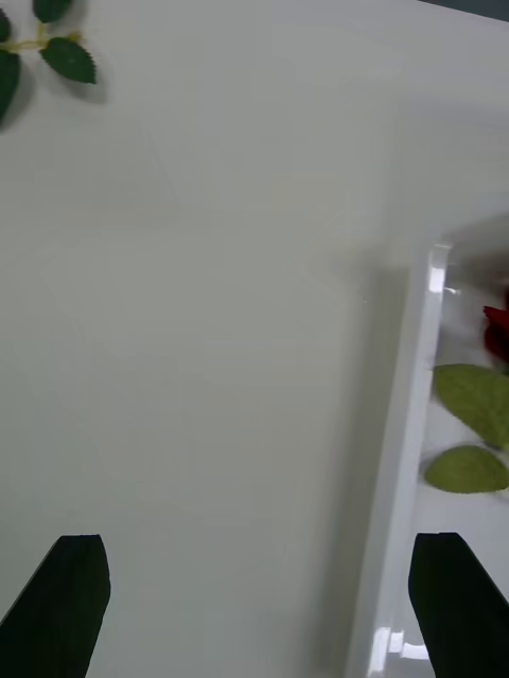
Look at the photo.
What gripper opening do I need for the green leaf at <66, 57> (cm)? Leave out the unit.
2.4
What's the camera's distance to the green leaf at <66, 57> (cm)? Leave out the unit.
27.9
